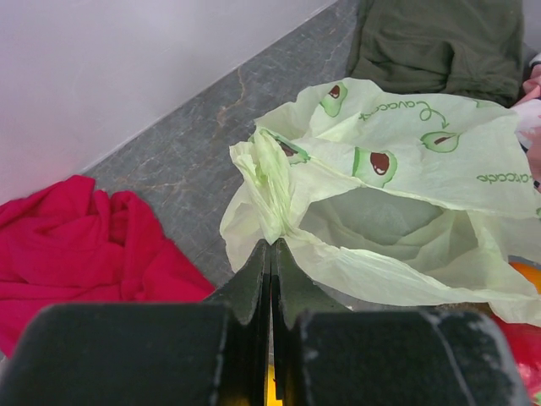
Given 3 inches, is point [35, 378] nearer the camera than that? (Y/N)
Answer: Y
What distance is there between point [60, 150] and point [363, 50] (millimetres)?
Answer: 459 millimetres
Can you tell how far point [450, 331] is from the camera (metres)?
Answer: 0.032 metres
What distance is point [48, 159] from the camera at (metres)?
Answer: 0.399 metres
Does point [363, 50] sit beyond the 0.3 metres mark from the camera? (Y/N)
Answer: Y
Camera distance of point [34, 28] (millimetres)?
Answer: 283 millimetres
